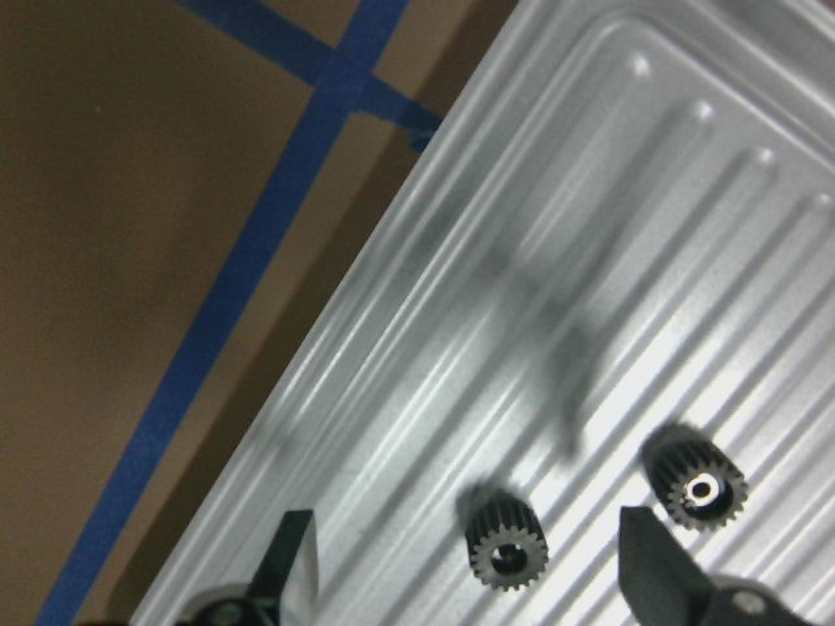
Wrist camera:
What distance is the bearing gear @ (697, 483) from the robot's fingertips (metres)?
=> 0.062
